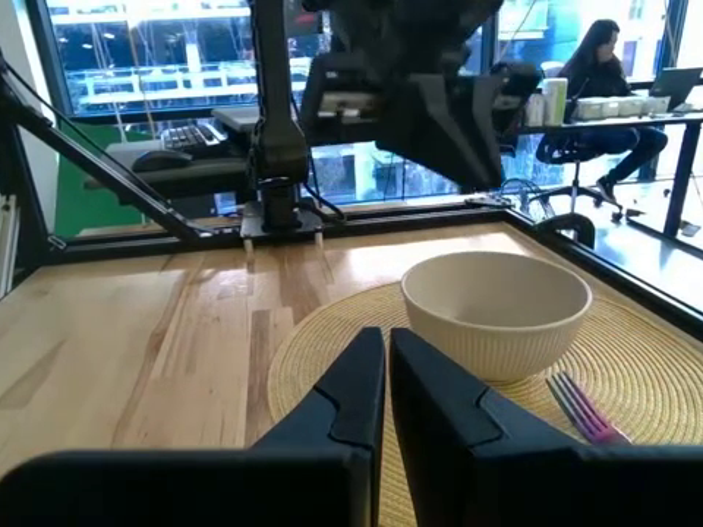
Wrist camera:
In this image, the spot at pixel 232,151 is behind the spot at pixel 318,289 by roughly 53.8 cm.
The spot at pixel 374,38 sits 33.3 cm from the camera.
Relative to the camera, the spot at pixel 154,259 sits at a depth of 69.4 cm.
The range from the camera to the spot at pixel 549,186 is 343.8 cm.
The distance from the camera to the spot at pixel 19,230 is 65.0 cm.
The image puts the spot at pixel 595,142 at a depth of 294.4 cm.
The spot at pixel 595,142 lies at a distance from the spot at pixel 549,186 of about 53.6 cm.
